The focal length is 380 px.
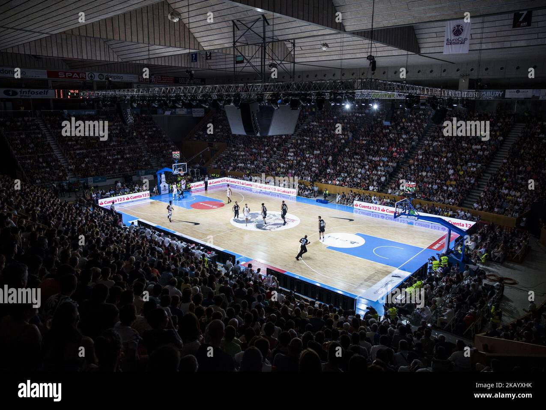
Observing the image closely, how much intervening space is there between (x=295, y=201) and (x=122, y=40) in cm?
1789

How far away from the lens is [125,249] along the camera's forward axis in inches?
478

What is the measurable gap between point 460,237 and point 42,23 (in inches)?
830

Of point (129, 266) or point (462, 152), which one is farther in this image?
point (462, 152)

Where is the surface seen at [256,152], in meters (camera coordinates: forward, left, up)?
(41.42, 1.78, 5.73)

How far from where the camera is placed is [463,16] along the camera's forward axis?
14604 mm

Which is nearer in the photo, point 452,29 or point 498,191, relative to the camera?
point 452,29

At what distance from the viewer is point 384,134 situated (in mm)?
34449

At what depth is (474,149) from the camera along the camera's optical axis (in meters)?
28.9

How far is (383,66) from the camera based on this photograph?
3130 centimetres

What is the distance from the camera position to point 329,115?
1570 inches

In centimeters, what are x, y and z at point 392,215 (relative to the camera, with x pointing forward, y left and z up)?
(2696, -854, -72)

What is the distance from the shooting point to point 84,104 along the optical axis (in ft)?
132

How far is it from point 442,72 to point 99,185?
30456mm

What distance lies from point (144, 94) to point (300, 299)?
66.7ft

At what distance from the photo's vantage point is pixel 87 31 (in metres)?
17.5

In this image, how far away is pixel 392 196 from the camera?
28673mm

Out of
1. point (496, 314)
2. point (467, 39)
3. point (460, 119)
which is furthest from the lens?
point (460, 119)

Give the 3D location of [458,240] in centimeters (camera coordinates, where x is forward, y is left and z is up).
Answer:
(1973, -967, -187)

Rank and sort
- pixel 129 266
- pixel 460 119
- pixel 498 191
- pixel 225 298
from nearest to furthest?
1. pixel 225 298
2. pixel 129 266
3. pixel 498 191
4. pixel 460 119

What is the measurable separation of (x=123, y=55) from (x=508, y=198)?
87.5 feet

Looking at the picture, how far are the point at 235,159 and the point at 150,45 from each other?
21426mm

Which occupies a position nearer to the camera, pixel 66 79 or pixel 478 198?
pixel 478 198
